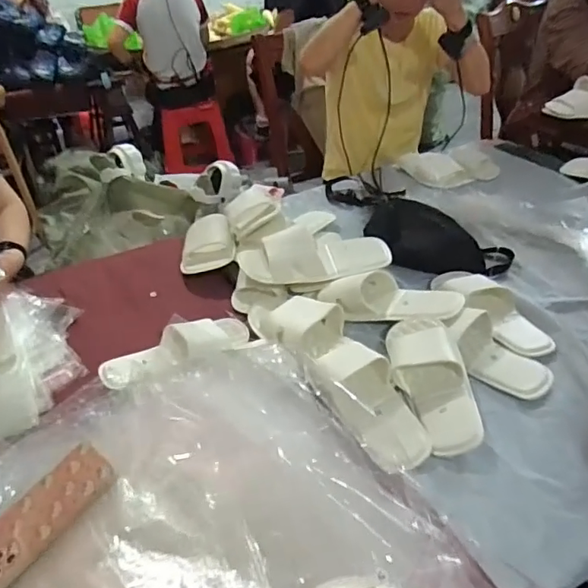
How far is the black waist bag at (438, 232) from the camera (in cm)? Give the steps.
Edge pixels: (371, 214), (505, 272)
Actual span across the line of sight ≈ 28.3 cm
Span in pixels = √((505 − 371)² + (272 − 214)²) = 146 px
Focal length ≈ 520 px
Depth = focal length × actual span ÷ span in pixels = 520 × 28.3 ÷ 146 = 100.8 cm
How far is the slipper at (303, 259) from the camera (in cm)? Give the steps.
Edge pixels: (235, 260), (388, 247)
Actual span across the line of sight ≈ 27.6 cm
Span in pixels = √((388 − 235)² + (260 − 247)²) = 154 px
Depth = focal length × actual span ÷ span in pixels = 520 × 27.6 ÷ 154 = 93.2 cm
